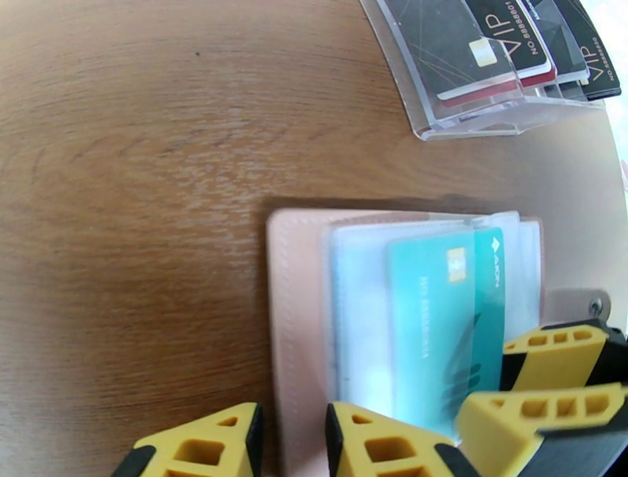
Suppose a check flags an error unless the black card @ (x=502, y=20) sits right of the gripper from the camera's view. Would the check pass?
Yes.
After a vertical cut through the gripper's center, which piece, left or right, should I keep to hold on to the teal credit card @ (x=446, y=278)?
Right.
